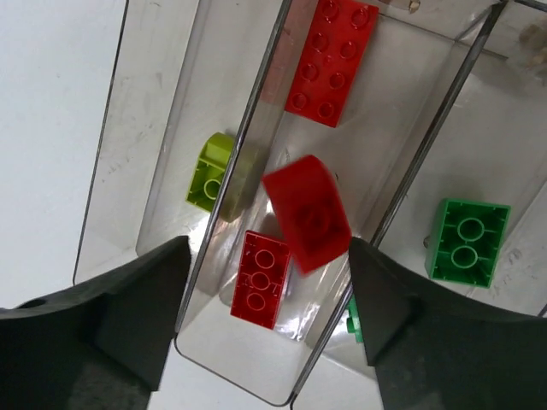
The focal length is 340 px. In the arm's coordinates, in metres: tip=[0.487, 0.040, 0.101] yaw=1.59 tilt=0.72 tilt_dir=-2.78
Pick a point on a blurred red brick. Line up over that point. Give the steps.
Blurred red brick: pixel (306, 213)
Going straight down, the gripper lands at: (286, 228)
Offset right in the image ≈ 0.010 m
Offset up in the image ≈ 0.008 m
Image right, in the arm's axes = (cos(yaw), sin(yaw)) = (cos(1.59), sin(1.59)) = (-0.019, 1.000)
Image up, in the arm's axes = (-sin(yaw), cos(yaw)) = (-1.000, -0.019)
Move = offset right × image right + offset up × image up = 0.010 × (-0.019, 1.000) + 0.008 × (-1.000, -0.019) = (-0.008, 0.010) m
New position = tip + move = (0.487, 0.040) + (-0.008, 0.010) = (0.479, 0.050) m
Length of the move = √((-0.008)² + 0.010²) = 0.013 m
Lined up to begin with (within 0.02 m)? 0.013 < 0.02, so yes
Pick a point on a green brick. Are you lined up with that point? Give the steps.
Green brick: pixel (467, 241)
Going straight down, the gripper lands at: (286, 228)
Offset right in the image ≈ 0.094 m
Offset up in the image ≈ -0.009 m
Image right, in the arm's axes = (cos(yaw), sin(yaw)) = (cos(1.59), sin(1.59)) = (-0.019, 1.000)
Image up, in the arm's axes = (-sin(yaw), cos(yaw)) = (-1.000, -0.019)
Move = offset right × image right + offset up × image up = 0.094 × (-0.019, 1.000) + (-0.009) × (-1.000, -0.019) = (0.007, 0.094) m
New position = tip + move = (0.487, 0.040) + (0.007, 0.094) = (0.494, 0.134) m
Length of the move = √(0.007² + 0.094²) = 0.094 m
Lined up (within 0.02 m)? 0.094 ≥ 0.02, so no
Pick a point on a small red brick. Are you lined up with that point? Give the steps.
Small red brick: pixel (261, 278)
Going straight down, the gripper lands at: (286, 228)
Offset right in the image ≈ -0.025 m
Offset up in the image ≈ -0.044 m
Image right, in the arm's axes = (cos(yaw), sin(yaw)) = (cos(1.59), sin(1.59)) = (-0.019, 1.000)
Image up, in the arm's axes = (-sin(yaw), cos(yaw)) = (-1.000, -0.019)
Move = offset right × image right + offset up × image up = -0.025 × (-0.019, 1.000) + (-0.044) × (-1.000, -0.019) = (0.044, -0.024) m
New position = tip + move = (0.487, 0.040) + (0.044, -0.024) = (0.531, 0.016) m
Length of the move = √(0.044² + (-0.024)²) = 0.050 m
Lined up (within 0.02 m)? 0.050 ≥ 0.02, so no
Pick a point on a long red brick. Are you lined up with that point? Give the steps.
Long red brick: pixel (332, 58)
Going straight down, the gripper lands at: (286, 228)
Offset right in the image ≈ 0.018 m
Offset up in the image ≈ 0.089 m
Image right, in the arm's axes = (cos(yaw), sin(yaw)) = (cos(1.59), sin(1.59)) = (-0.019, 1.000)
Image up, in the arm's axes = (-sin(yaw), cos(yaw)) = (-1.000, -0.019)
Move = offset right × image right + offset up × image up = 0.018 × (-0.019, 1.000) + 0.089 × (-1.000, -0.019) = (-0.089, 0.016) m
New position = tip + move = (0.487, 0.040) + (-0.089, 0.016) = (0.398, 0.056) m
Length of the move = √((-0.089)² + 0.016²) = 0.090 m
Lined up (within 0.02 m)? 0.090 ≥ 0.02, so no
